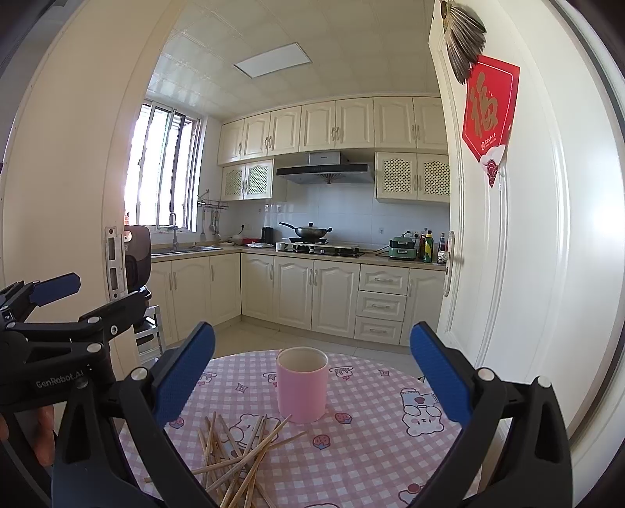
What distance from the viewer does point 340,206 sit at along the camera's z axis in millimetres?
2451

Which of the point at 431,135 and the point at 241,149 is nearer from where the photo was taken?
the point at 431,135

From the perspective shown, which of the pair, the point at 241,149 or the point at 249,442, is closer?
the point at 249,442

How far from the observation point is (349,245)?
2437mm

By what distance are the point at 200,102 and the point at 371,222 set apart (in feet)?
7.270

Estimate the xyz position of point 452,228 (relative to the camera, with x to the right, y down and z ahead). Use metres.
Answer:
(0.535, -0.100, 0.807)

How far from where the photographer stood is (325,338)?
2046mm

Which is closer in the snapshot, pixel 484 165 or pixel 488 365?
pixel 488 365

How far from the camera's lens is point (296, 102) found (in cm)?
213.2

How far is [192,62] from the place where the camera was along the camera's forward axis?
1290 mm

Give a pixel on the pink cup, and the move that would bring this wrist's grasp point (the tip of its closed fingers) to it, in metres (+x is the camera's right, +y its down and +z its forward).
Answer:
(301, 384), offset (-0.015, 0.147, 0.176)

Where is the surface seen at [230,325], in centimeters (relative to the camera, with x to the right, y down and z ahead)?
(-81.1, 70.6, 223.7)

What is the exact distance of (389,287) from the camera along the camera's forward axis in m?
1.816

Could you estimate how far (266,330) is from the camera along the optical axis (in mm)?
2224

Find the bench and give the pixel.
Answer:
(371,460)

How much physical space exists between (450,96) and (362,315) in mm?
1678

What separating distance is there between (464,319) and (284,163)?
7.659 ft

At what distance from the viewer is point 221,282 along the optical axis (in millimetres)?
2104

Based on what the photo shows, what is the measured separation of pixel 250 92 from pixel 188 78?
2.113ft
